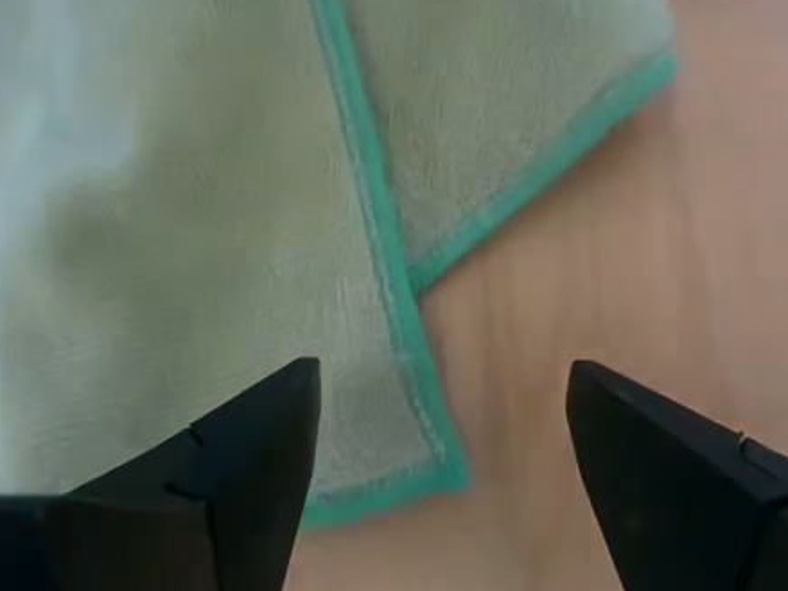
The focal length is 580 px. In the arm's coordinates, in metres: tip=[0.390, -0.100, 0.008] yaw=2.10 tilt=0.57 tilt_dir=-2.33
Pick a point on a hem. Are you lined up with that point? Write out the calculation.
Hem: pixel (390, 284)
Where the gripper would land: (454, 392)
Gap right in the image ≈ -0.014 m
Gap up in the image ≈ 0.024 m
Image right, in the arm's axes = (cos(yaw), sin(yaw)) = (cos(2.10), sin(2.10)) = (-0.505, 0.863)
Image up, in the arm's axes = (-sin(yaw), cos(yaw)) = (-0.863, -0.505)
Move = gap right × image right + gap up × image up = -0.014 × (-0.505, 0.863) + 0.024 × (-0.863, -0.505) = (-0.014, -0.024) m
Target = tip + move = (0.390, -0.100) + (-0.014, -0.024) = (0.376, -0.124) m
Length of the move = √((-0.014)² + (-0.024)²) = 0.028 m
Lined up (within 0.02 m)? 0.028 ≥ 0.02, so no
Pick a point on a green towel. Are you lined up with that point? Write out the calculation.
Green towel: pixel (103, 268)
Where the gripper would land: (454, 392)
Gap right in the image ≈ -0.086 m
Gap up in the image ≈ 0.032 m
Image right, in the arm's axes = (cos(yaw), sin(yaw)) = (cos(2.10), sin(2.10)) = (-0.505, 0.863)
Image up, in the arm's axes = (-sin(yaw), cos(yaw)) = (-0.863, -0.505)
Move = gap right × image right + gap up × image up = -0.086 × (-0.505, 0.863) + 0.032 × (-0.863, -0.505) = (0.016, -0.090) m
Target = tip + move = (0.390, -0.100) + (0.016, -0.090) = (0.406, -0.190) m
Length of the move = √(0.016² + (-0.090)²) = 0.091 m
Lined up (within 0.02 m)? 0.091 ≥ 0.02, so no
